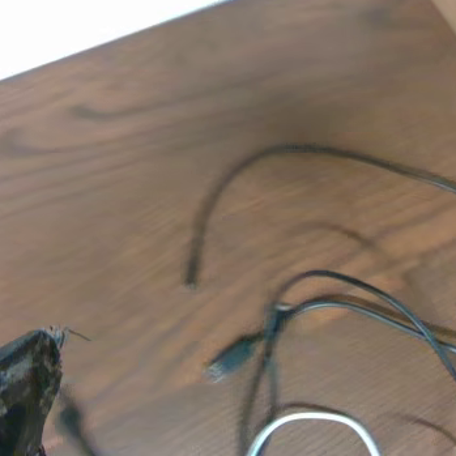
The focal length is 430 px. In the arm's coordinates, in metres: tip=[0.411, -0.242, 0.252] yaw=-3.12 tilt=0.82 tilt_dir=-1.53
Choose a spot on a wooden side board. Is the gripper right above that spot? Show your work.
Wooden side board: at (26, 188)
Going straight down, the gripper lands at: (268, 387)
Offset right in the image ≈ -0.227 m
Offset up in the image ≈ 0.173 m
Image right, in the arm's axes = (cos(yaw), sin(yaw)) = (cos(-3.12), sin(-3.12)) = (-1.000, -0.022)
Image up, in the arm's axes = (-sin(yaw), cos(yaw)) = (0.022, -1.000)
Move = offset right * image right + offset up * image up = -0.227 * (-1.000, -0.022) + 0.173 * (0.022, -1.000) = (0.231, -0.168) m
Target = tip + move = (0.411, -0.242) + (0.231, -0.168) = (0.642, -0.410) m
Distance to move = sqrt(0.231^2 + (-0.168)^2) = 0.286 m
Lined up (within 0.02 m)? 0.286 >= 0.02, so no
